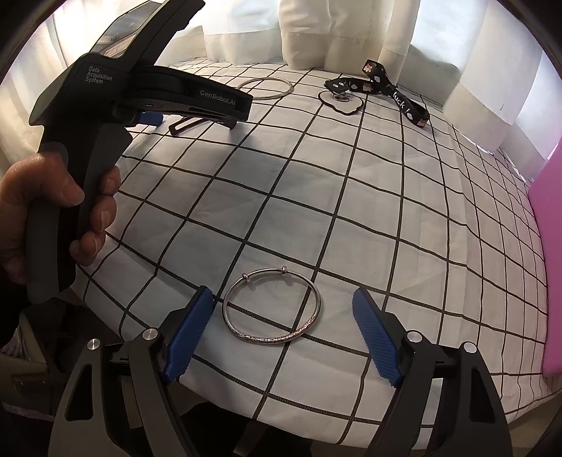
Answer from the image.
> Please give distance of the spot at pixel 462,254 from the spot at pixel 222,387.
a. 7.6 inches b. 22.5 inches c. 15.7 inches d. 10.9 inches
a
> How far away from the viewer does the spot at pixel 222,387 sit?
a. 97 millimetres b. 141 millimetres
a
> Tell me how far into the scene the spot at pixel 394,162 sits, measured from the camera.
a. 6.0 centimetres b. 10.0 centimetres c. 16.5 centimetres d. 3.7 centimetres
c
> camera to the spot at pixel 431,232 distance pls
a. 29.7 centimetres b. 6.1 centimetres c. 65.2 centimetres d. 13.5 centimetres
d
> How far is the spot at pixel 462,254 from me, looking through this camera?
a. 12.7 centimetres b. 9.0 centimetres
a
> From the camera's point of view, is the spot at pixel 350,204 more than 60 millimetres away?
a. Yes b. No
a
